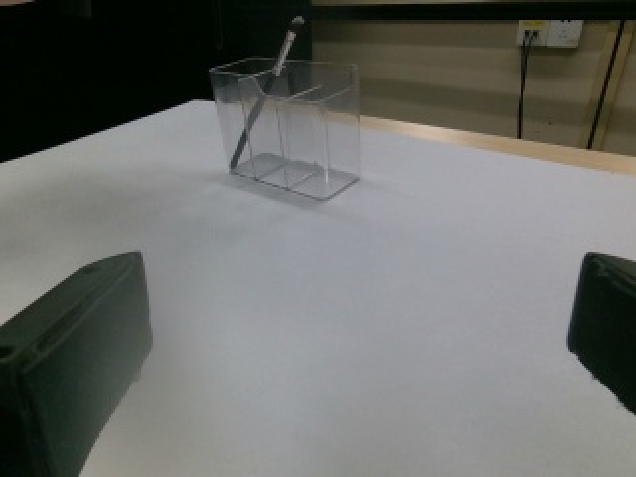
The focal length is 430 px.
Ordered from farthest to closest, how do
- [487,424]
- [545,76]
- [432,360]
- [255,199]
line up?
[545,76] > [255,199] > [432,360] > [487,424]

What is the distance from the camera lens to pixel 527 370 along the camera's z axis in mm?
206

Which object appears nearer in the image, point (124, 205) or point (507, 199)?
point (507, 199)

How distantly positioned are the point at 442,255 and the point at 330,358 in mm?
114

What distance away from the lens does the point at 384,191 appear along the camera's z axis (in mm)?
375

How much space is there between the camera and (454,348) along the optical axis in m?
0.22

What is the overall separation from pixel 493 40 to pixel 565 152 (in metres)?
1.05

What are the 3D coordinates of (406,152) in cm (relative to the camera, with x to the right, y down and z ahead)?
(9.1, -8.9, 44.5)

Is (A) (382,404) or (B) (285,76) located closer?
(A) (382,404)

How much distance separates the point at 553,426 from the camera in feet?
0.59

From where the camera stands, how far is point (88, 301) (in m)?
0.07

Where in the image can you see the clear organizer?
(295, 124)

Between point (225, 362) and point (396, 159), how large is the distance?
0.28 m

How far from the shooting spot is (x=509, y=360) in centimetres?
21.2

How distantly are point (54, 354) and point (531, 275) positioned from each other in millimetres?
266

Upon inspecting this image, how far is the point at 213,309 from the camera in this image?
0.862 feet

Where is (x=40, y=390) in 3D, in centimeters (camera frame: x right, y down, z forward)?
(-3.7, 2.0, 5.7)

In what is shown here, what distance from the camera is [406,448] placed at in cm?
17.8
